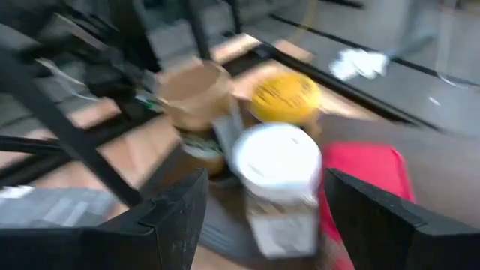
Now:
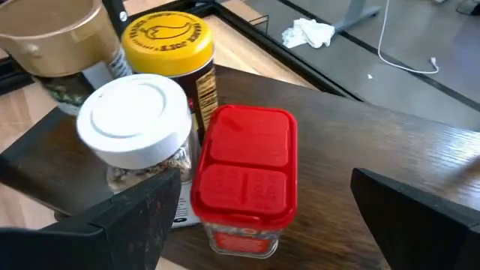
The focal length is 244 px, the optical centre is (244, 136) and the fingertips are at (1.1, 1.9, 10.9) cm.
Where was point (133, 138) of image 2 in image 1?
[283, 177]
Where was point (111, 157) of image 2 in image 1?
[266, 193]
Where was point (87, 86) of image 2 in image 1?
[212, 134]
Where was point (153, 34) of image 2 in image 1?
[275, 93]
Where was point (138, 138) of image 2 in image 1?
[290, 179]
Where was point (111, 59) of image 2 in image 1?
[229, 111]
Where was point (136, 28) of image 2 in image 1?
[262, 90]
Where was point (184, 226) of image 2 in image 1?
[294, 256]
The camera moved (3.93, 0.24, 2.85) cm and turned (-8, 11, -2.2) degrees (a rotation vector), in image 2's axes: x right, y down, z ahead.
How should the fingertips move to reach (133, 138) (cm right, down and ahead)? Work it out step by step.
Match in image 1: (283, 177)
Lens distortion: small
With the camera's turn undone = (283, 177) rotated by (8, -11, 2.2) degrees = (235, 143)
Shift in x = 235 − 133 = 102 px
Pixels from centre = 235 − 244 = -9 px
Depth = (focal length × move right − pixels from centre × move ahead) ÷ shift = (244 × 3.93 − (-9) × 2.85) ÷ 102 = (958.92 − (-25.65)) ÷ 102 = 984.57 ÷ 102 = 9.7 cm
Right of the camera = (x − centre x) × depth ÷ focal length = (133 − 244) × 9.7 ÷ 244 = -4.4 cm
Down from the camera = (y − centre y) × depth ÷ focal length = (138 − 136) × 9.7 ÷ 244 = 0.1 cm
Offset = (right, down, depth) − fingertips = (-4.4, 0.1, 9.7) − (1.1, 1.9, 10.9) = (-5.5, -1.8, -1.2) cm
Between the fingers? no
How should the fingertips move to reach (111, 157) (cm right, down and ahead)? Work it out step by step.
Match in image 1: (266, 193)
Lens distortion: small
With the camera's turn undone = (266, 193) rotated by (8, -11, 2.2) degrees = (217, 158)
Shift in x = 217 − 111 = 106 px
Pixels from centre = 217 − 244 = -27 px
Depth = (focal length × move right − pixels from centre × move ahead) ÷ shift = (244 × 3.93 − (-27) × 2.85) ÷ 106 = (958.92 − (-76.95)) ÷ 106 = 1035.87 ÷ 106 = 9.8 cm
Right of the camera = (x − centre x) × depth ÷ focal length = (111 − 244) × 9.8 ÷ 244 = -5.3 cm
Down from the camera = (y − centre y) × depth ÷ focal length = (157 − 136) × 9.8 ÷ 244 = 0.8 cm
Offset = (right, down, depth) − fingertips = (-5.3, 0.8, 9.8) − (1.1, 1.9, 10.9) = (-6.4, -1.1, -1.1) cm
Between the fingers? no
